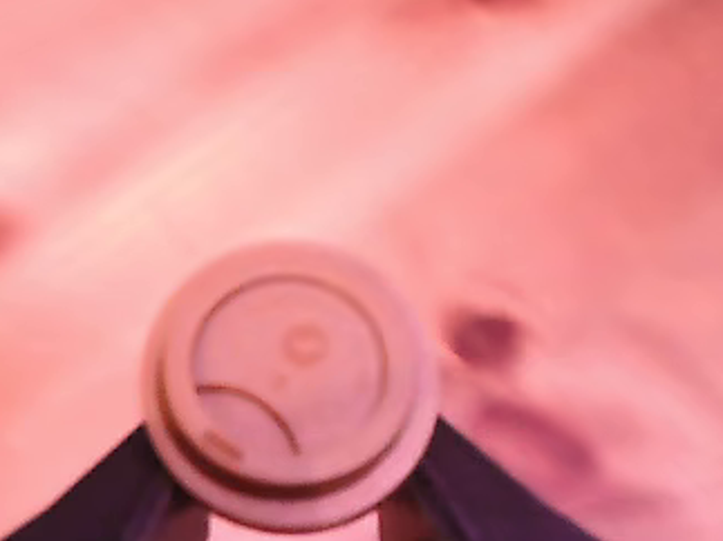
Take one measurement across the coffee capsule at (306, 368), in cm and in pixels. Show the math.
Actual size ≈ 2.8 cm
Opposite edges: (187, 488), (388, 287)
Size in the image = √((388 − 187)² + (488 − 287)²) = 284 px
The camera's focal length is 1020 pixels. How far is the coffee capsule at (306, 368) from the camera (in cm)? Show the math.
Distance = focal length × actual size / size in the image = 1020 × 2.8 / 284 = 10.1 cm
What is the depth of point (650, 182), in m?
0.242
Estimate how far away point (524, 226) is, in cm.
23.5
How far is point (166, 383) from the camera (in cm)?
9.9
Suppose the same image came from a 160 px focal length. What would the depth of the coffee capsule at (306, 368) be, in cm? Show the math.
Distance = focal length × actual size / size in the image = 160 × 2.8 / 284 = 1.6 cm
